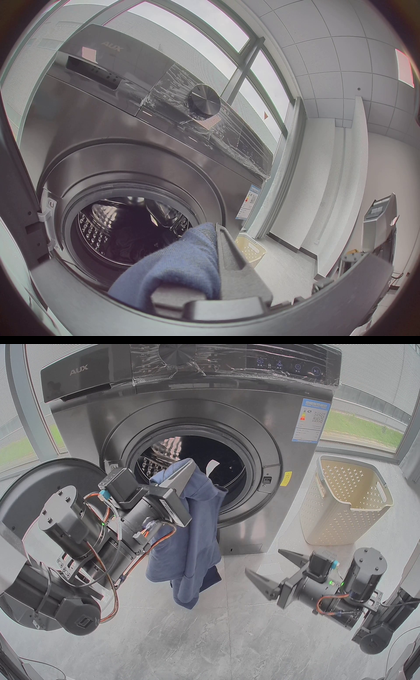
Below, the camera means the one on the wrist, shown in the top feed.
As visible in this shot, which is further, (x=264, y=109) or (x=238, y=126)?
(x=264, y=109)

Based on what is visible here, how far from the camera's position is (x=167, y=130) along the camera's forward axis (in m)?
0.164

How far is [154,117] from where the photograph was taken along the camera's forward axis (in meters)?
0.149

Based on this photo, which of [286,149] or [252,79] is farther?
[286,149]

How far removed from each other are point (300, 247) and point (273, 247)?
0.600m

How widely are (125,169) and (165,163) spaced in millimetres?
64

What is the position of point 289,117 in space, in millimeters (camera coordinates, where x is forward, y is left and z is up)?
(1878, -1610, 1009)

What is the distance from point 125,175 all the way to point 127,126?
74 millimetres

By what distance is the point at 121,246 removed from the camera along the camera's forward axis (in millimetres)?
282

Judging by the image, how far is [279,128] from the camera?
182.0 cm

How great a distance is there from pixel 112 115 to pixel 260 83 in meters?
1.764

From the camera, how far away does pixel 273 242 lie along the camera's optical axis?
1.662m

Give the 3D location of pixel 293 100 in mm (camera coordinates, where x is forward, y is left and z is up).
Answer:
(1904, -1822, 1475)

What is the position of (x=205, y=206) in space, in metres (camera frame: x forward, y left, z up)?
(0.247, 0.009, -0.088)

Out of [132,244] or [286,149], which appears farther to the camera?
[286,149]

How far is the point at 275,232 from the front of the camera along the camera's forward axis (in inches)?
72.66

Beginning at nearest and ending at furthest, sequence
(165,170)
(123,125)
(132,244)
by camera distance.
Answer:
(123,125)
(165,170)
(132,244)

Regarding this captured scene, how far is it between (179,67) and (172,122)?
103 mm

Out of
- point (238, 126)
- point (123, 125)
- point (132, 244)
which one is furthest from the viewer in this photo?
point (132, 244)

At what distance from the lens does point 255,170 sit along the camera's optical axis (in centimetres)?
29.3

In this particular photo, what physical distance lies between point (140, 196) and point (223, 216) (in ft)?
0.660

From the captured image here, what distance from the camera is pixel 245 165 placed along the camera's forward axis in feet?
0.877

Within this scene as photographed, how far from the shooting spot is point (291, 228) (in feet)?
5.456
